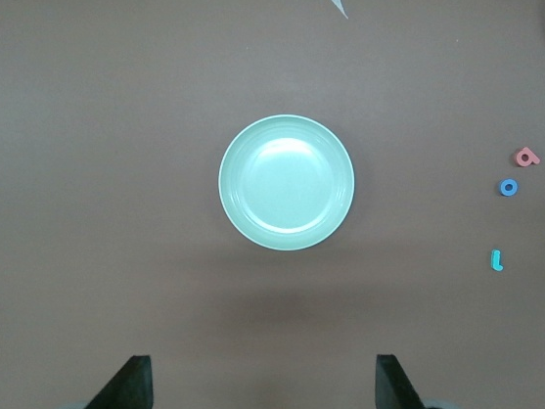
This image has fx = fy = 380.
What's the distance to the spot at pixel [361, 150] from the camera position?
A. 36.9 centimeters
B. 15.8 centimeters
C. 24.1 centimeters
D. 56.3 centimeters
D
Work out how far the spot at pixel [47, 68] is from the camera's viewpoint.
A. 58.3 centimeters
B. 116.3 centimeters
A
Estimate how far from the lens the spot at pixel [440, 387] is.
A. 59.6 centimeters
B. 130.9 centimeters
A
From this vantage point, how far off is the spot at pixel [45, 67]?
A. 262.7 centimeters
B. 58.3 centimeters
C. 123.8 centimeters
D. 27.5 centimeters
B
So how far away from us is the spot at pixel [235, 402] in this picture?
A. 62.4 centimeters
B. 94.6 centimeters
A
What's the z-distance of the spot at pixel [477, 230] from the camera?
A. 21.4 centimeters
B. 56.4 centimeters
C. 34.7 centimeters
B
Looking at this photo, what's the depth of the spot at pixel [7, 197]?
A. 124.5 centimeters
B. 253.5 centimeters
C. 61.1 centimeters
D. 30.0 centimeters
C
